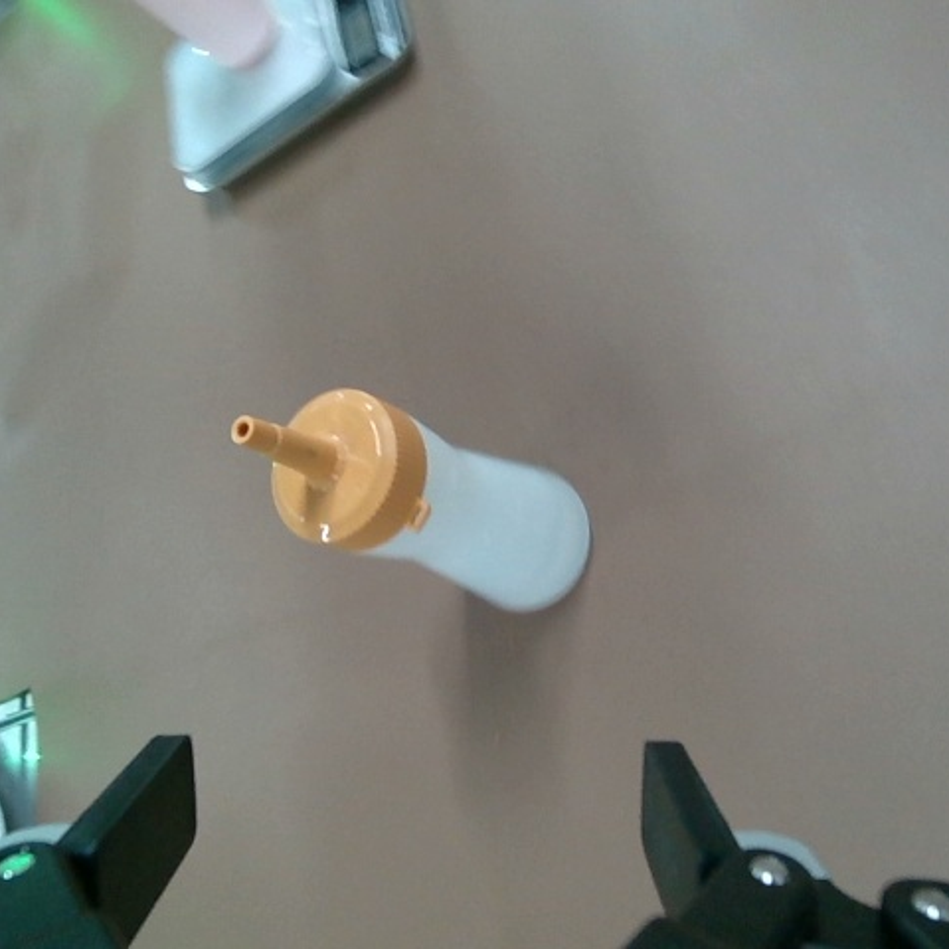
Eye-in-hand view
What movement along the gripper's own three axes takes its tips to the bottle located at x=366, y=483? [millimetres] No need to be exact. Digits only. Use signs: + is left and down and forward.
[22, -49, 82]
